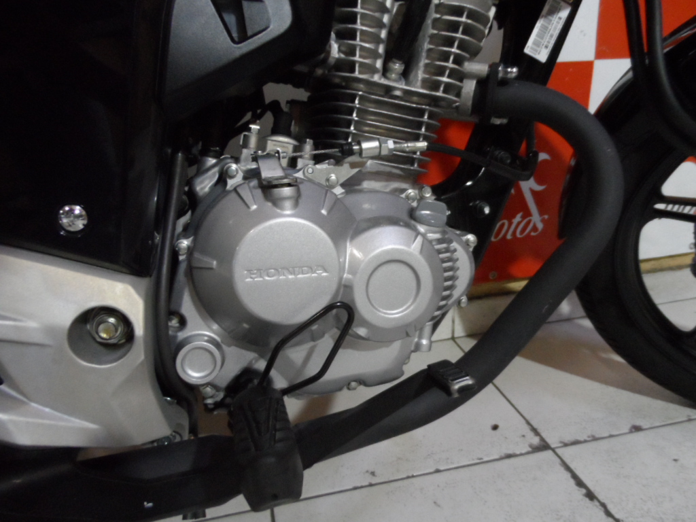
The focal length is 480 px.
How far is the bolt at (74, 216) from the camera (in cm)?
36.0
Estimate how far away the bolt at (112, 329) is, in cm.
38.0
